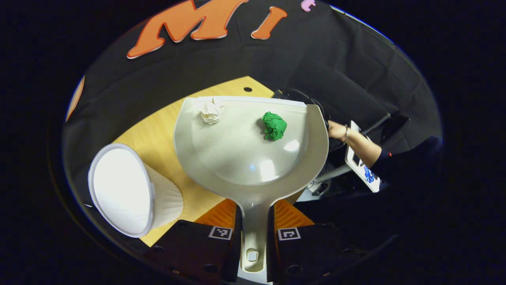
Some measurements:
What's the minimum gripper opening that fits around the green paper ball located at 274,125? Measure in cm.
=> Probably around 3.2 centimetres.
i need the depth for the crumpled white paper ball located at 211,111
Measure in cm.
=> 16.2 centimetres.
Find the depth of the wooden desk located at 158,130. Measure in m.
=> 0.460 metres.
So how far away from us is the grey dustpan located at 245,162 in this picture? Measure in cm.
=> Looks like 16.6 centimetres.
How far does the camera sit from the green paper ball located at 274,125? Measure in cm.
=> Close to 16.4 centimetres.
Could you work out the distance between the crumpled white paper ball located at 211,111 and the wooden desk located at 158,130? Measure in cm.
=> The distance is about 47.9 centimetres.
